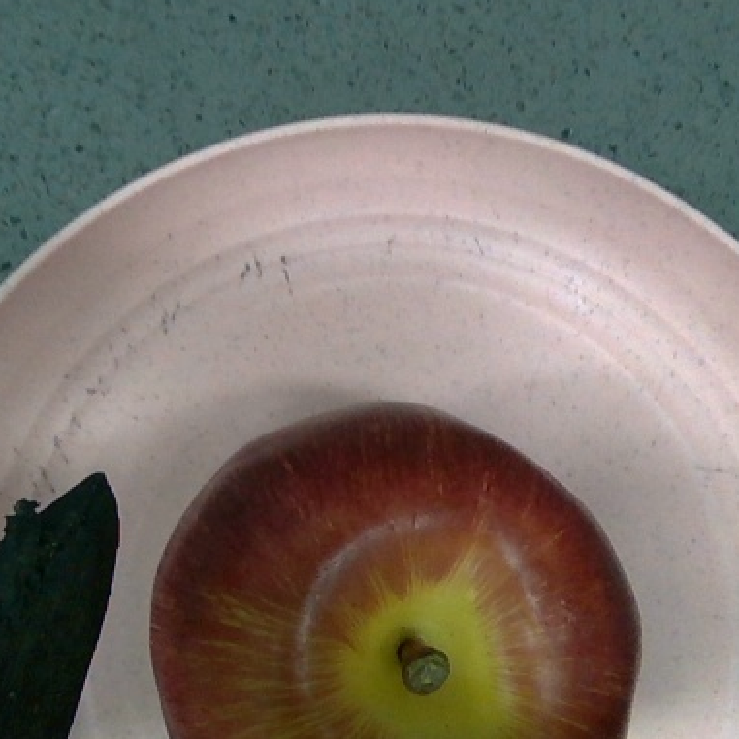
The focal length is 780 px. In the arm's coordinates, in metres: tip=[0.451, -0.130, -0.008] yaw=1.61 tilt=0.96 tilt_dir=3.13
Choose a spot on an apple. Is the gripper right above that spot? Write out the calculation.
Apple: pixel (394, 617)
Spot straight below the gripper: (428, 522)
Offset right in the image ≈ -0.005 m
Offset up in the image ≈ -0.013 m
Image right, in the arm's axes = (cos(yaw), sin(yaw)) = (cos(1.61), sin(1.61)) = (-0.039, 0.999)
Image up, in the arm's axes = (-sin(yaw), cos(yaw)) = (-0.999, -0.039)
Move = offset right × image right + offset up × image up = -0.005 × (-0.039, 0.999) + (-0.013) × (-0.999, -0.039) = (0.013, -0.004) m
New position = tip + move = (0.451, -0.130) + (0.013, -0.004) = (0.464, -0.134) m
Length of the move = √(0.013² + (-0.004)²) = 0.014 m
Lined up (within 0.02 m)? 0.014 < 0.02, so yes
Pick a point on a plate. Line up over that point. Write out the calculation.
Plate: pixel (481, 272)
Spot straight below the gripper: (428, 522)
Offset right in the image ≈ 0.026 m
Offset up in the image ≈ 0.081 m
Image right, in the arm's axes = (cos(yaw), sin(yaw)) = (cos(1.61), sin(1.61)) = (-0.039, 0.999)
Image up, in the arm's axes = (-sin(yaw), cos(yaw)) = (-0.999, -0.039)
Move = offset right × image right + offset up × image up = 0.026 × (-0.039, 0.999) + 0.081 × (-0.999, -0.039) = (-0.082, 0.023) m
New position = tip + move = (0.451, -0.130) + (-0.082, 0.023) = (0.369, -0.107) m
Length of the move = √((-0.082)² + 0.023²) = 0.085 m
Lined up to begin with (within 0.02 m)? 0.085 ≥ 0.02, so no
